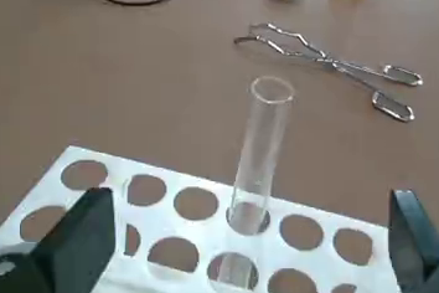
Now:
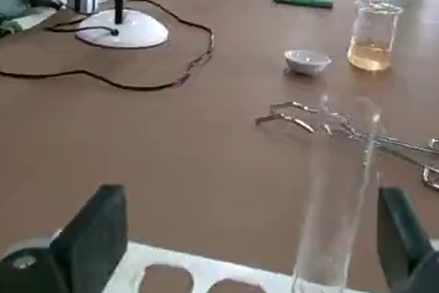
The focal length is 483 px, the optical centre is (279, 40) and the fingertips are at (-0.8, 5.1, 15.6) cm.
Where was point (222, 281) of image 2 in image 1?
[187, 188]
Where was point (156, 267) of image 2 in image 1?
[140, 176]
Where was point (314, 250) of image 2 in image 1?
[249, 167]
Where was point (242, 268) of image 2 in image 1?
[203, 180]
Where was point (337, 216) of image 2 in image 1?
[268, 140]
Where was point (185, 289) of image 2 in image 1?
[161, 193]
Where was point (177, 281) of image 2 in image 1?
[156, 186]
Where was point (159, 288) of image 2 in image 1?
[142, 190]
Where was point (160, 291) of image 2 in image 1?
[143, 192]
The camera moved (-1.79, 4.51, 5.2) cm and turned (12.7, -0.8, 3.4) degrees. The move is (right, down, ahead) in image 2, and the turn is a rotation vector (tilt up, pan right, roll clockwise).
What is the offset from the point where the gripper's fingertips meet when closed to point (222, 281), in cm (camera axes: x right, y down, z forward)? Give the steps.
Same point in image 1: (187, 188)
Lens distortion: small
Corrected for the turn = (187, 188) rotated by (-12.7, 0.8, -3.4) degrees = (198, 321)
Disparity in y = 321 - 281 = 40 px
Pixels from centre = 321 - 40 = 281 px
Depth = (focal length · move down - pixels from centre · move ahead) / disparity = (483 · 4.51 - 281 · 5.2) / 40 = (2178.33 - 1461.2) / 40 = 717.13 / 40 = 17.9 cm
Right of the camera = (x - centre x) · depth / focal length = (222 - 279) · 17.9 / 483 = -2.1 cm
Down from the camera = (y - centre y) · depth / focal length = (281 - 40) · 17.9 / 483 = 8.9 cm
Offset = (right, down, depth) - fingertips = (-2.1, 8.9, 17.9) - (-0.8, 5.1, 15.6) = (-1.3, 3.8, 2.3) cm
Is that point where the fingertips would close? no
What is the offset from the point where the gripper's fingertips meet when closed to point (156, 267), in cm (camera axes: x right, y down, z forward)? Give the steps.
Same point in image 1: (140, 176)
Lens distortion: small
Corrected for the turn = (140, 176) rotated by (-12.7, 0.8, -3.4) degrees = (147, 310)
Disparity in y = 310 - 267 = 43 px
Pixels from centre = 310 - 40 = 270 px
Depth = (focal length · move down - pixels from centre · move ahead) / disparity = (483 · 4.51 - 270 · 5.2) / 43 = (2178.33 - 1404) / 43 = 774.33 / 43 = 18.0 cm
Right of the camera = (x - centre x) · depth / focal length = (156 - 279) · 18.0 / 483 = -4.6 cm
Down from the camera = (y - centre y) · depth / focal length = (267 - 40) · 18.0 / 483 = 8.5 cm
Offset = (right, down, depth) - fingertips = (-4.6, 8.5, 18.0) - (-0.8, 5.1, 15.6) = (-3.8, 3.4, 2.4) cm
Is that point where the fingertips would close? no
